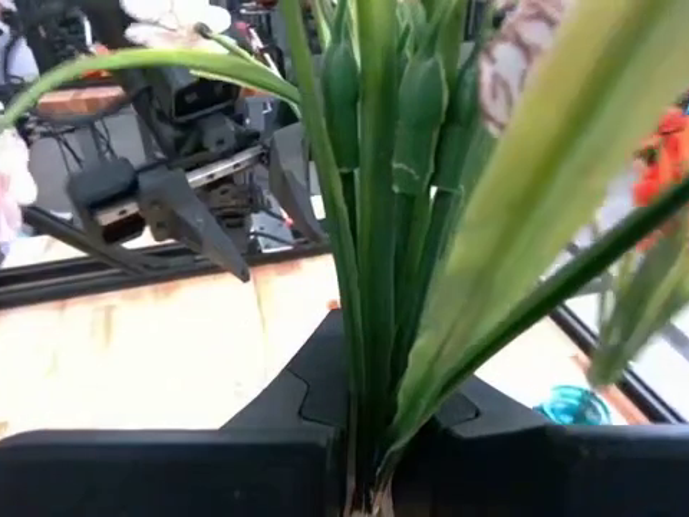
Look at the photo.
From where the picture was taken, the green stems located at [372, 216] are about 7.3 cm away.
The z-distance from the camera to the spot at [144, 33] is 27.0 cm.
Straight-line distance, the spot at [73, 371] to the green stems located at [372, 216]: 56.9 cm.
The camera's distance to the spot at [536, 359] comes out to 53.8 cm.
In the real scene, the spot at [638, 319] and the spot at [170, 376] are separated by 44.9 cm, point to point.
